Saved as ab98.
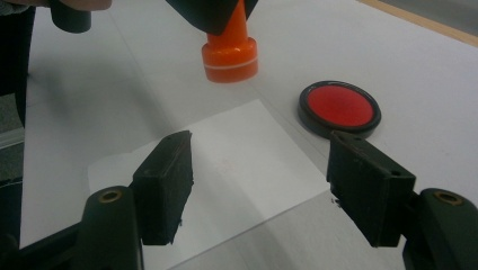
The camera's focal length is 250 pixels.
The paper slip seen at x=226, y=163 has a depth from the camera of 7.2 inches.
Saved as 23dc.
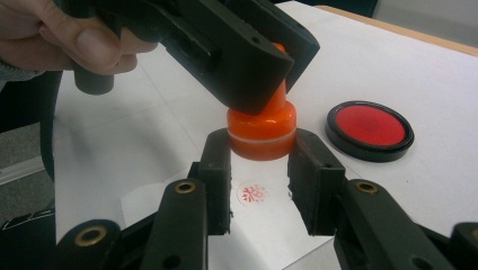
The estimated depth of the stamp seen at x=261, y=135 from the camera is 3.5 inches.
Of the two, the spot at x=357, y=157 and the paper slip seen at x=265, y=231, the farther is the spot at x=357, y=157.
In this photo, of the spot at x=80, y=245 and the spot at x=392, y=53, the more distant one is the spot at x=392, y=53.
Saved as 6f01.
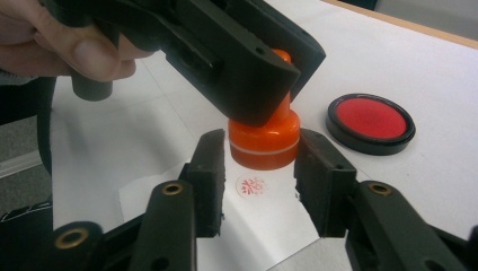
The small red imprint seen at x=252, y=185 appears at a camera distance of 6.8 inches.
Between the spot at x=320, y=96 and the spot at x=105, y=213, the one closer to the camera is the spot at x=105, y=213.
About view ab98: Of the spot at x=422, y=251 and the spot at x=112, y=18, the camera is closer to the spot at x=422, y=251.
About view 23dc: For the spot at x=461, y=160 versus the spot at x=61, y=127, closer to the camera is the spot at x=461, y=160.
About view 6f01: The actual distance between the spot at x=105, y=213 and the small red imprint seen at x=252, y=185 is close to 3.9 inches.
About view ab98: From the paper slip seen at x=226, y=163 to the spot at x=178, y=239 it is 2.4 inches.
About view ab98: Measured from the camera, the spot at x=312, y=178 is 6.8 inches away.
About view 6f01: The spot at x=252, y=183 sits 6.9 inches from the camera.
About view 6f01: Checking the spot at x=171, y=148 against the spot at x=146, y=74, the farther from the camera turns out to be the spot at x=146, y=74.
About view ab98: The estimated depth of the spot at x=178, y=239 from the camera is 5.7 inches.
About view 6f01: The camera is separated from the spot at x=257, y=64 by 2.4 inches.
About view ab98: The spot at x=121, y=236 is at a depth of 2.0 inches.
